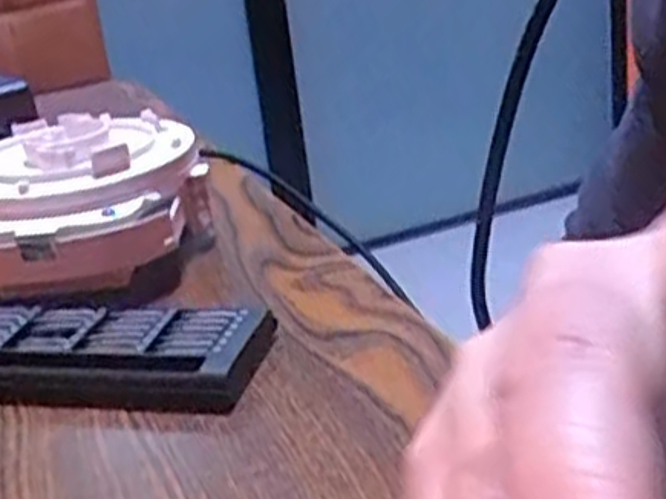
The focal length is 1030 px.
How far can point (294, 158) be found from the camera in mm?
2226

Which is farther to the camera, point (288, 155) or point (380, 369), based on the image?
point (288, 155)

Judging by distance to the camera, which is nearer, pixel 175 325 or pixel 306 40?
pixel 175 325

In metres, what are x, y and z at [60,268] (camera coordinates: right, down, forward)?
(-0.135, 0.009, 0.506)

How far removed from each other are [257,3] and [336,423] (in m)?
1.740

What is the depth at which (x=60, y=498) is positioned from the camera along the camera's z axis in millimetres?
374

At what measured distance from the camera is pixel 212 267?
1.802 feet

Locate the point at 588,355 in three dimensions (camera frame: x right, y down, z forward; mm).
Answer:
(29, 12, 119)

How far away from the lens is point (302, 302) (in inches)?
19.18

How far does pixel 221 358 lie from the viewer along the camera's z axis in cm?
42.2

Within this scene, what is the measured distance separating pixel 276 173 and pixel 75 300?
1637mm

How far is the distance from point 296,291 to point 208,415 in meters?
0.107

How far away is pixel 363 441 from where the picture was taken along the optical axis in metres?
0.378

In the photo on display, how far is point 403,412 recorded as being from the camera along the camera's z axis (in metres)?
0.394

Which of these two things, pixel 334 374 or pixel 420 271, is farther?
pixel 420 271

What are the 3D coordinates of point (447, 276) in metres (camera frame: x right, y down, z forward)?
(0.241, 0.056, 2.182)

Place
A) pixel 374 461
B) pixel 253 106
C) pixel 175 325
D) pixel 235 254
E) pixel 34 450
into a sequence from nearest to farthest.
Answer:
pixel 374 461 → pixel 34 450 → pixel 175 325 → pixel 235 254 → pixel 253 106

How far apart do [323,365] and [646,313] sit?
0.300m

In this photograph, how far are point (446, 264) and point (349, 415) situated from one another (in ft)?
5.932

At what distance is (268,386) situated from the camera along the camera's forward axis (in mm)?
425

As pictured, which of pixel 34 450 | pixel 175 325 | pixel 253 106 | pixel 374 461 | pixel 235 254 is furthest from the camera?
pixel 253 106

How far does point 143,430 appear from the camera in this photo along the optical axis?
408 millimetres

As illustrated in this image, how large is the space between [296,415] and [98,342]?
106 mm
